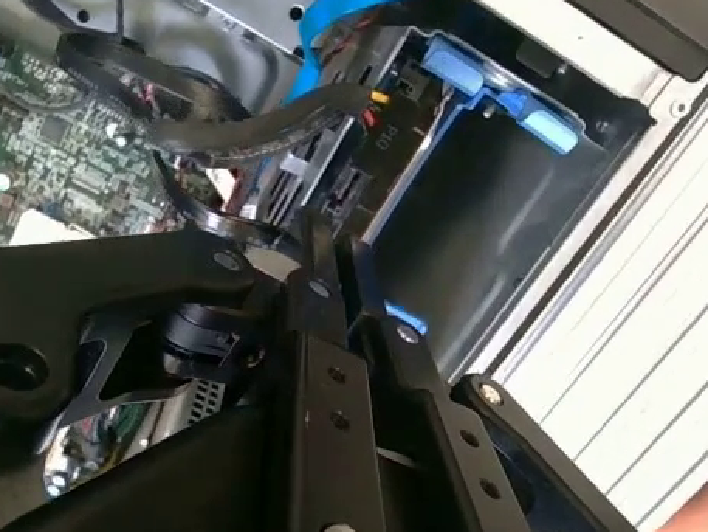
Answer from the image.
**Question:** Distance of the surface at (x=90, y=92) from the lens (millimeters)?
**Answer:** Its depth is about 287 millimeters.

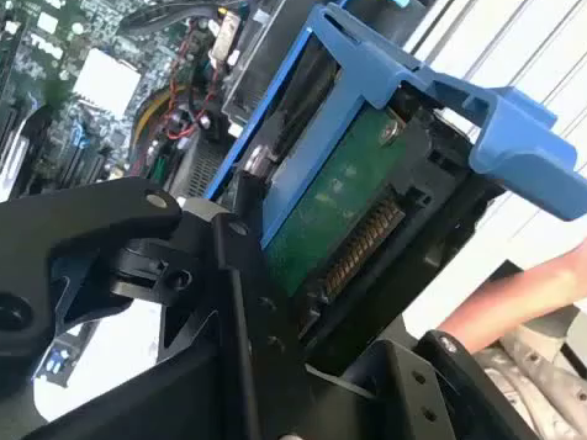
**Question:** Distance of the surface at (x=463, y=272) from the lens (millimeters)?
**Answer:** Its depth is about 555 millimeters.

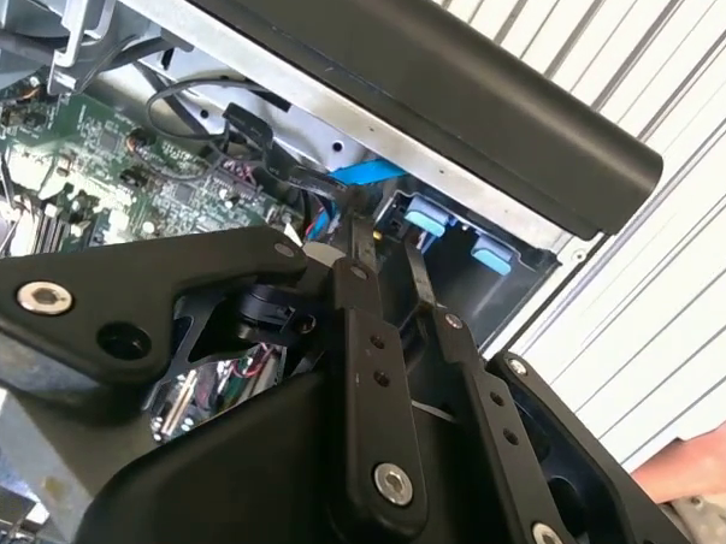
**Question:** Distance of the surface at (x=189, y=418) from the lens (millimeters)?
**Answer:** Its depth is about 428 millimeters.

